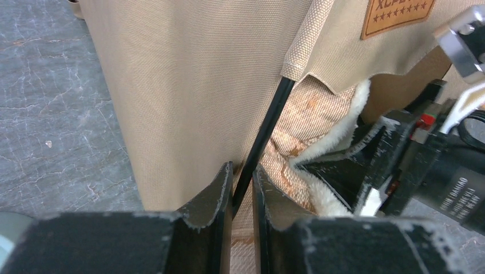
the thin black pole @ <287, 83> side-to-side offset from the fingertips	right 2.1 cm
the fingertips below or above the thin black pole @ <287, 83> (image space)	below
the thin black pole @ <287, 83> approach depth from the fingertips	1.2 cm
